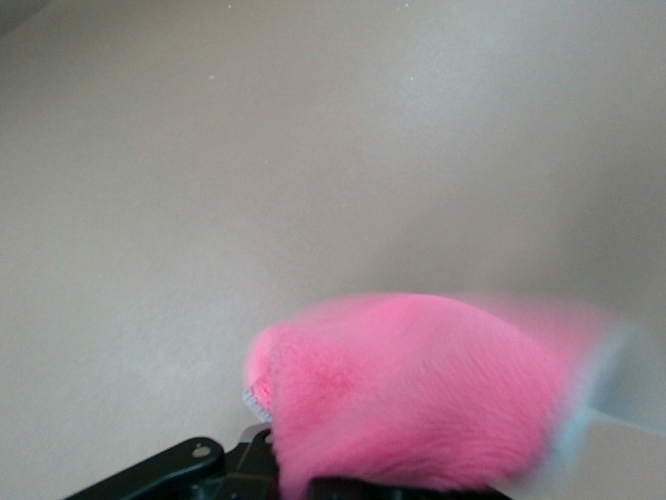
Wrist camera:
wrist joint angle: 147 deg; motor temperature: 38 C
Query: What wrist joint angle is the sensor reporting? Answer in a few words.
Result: 147 degrees
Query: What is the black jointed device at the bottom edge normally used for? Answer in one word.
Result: Gripping
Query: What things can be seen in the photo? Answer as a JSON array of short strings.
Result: ["pink cloth", "black gripper", "plain grey surface"]
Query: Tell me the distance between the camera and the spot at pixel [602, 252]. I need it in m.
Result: 0.394 meters
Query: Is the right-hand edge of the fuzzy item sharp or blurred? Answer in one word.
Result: Blurred
